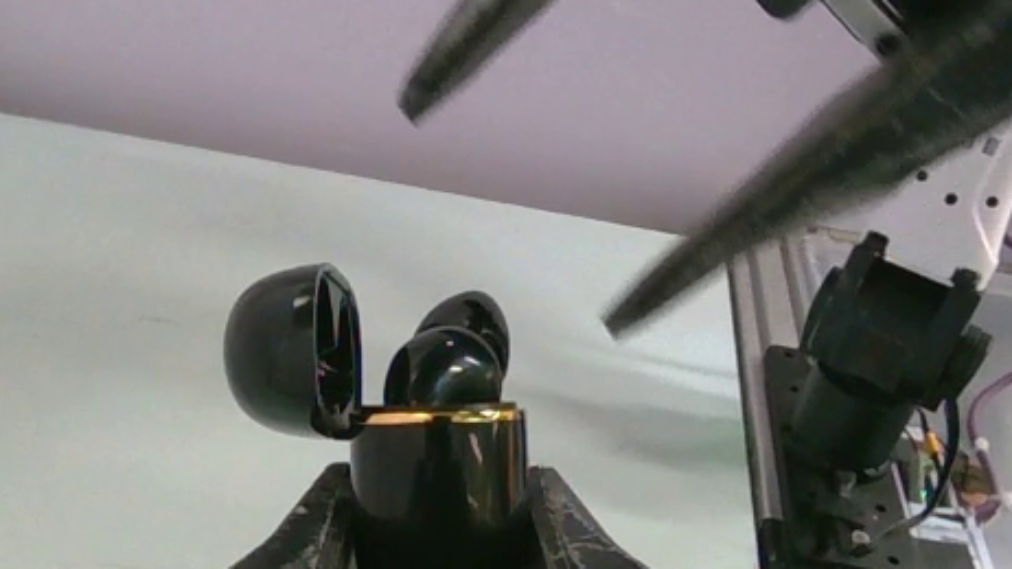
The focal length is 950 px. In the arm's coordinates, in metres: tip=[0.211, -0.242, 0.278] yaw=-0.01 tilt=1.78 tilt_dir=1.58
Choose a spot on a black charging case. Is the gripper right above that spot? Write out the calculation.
Black charging case: pixel (441, 519)
Where the gripper would land: (450, 489)
Offset right in the image: about -0.003 m
Offset up in the image: about -0.029 m
Image right, in the arm's axes = (cos(yaw), sin(yaw)) = (cos(-0.01), sin(-0.01)) = (1.000, -0.010)
Image up, in the arm's axes = (-sin(yaw), cos(yaw)) = (0.010, 1.000)
Move = offset right * image right + offset up * image up = -0.003 * (1.000, -0.010) + (-0.029) * (0.010, 1.000) = (-0.003, -0.029) m
Target = tip + move = (0.211, -0.242) + (-0.003, -0.029) = (0.208, -0.271) m
Length of the move = sqrt((-0.003)^2 + (-0.029)^2) = 0.029 m
Lined up (within 0.02 m)? 0.029 >= 0.02, so no
